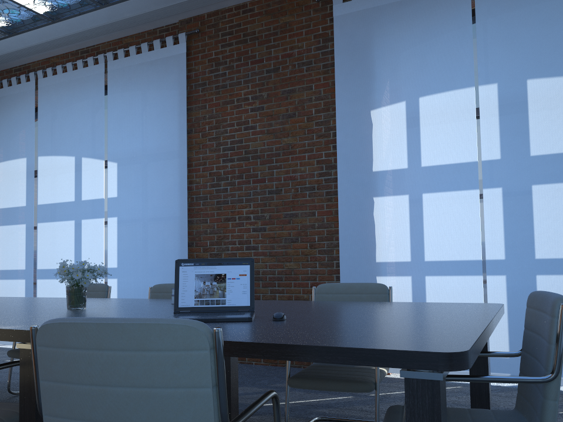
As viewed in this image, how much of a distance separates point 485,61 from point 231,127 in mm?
2689

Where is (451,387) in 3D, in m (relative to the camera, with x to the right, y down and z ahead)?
(1.43, 1.48, 4.30)

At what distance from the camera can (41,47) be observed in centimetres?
699

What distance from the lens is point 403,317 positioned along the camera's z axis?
229cm

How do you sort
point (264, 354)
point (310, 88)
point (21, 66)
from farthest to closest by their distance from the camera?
point (21, 66), point (310, 88), point (264, 354)

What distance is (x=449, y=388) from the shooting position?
14.0 ft

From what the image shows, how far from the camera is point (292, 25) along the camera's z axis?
5.64m

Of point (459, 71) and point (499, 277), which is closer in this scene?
point (499, 277)

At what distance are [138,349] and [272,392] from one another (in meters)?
0.56

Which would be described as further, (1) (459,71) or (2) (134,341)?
(1) (459,71)

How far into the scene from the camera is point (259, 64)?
578 cm

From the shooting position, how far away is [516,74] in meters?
4.54

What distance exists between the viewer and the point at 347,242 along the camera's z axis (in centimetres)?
508

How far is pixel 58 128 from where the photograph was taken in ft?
22.9

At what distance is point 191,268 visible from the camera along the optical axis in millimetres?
2550

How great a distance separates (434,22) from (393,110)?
874mm

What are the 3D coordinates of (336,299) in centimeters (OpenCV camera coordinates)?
(38, 60, 355)

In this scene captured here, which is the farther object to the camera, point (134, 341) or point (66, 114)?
point (66, 114)

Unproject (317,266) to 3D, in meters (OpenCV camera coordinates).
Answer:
(0.36, 0.56, 5.27)

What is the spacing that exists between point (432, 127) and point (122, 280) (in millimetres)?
3969

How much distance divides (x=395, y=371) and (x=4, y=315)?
132 inches

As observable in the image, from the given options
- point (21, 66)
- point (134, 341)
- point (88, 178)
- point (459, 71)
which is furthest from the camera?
point (21, 66)

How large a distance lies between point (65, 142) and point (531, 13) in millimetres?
5576
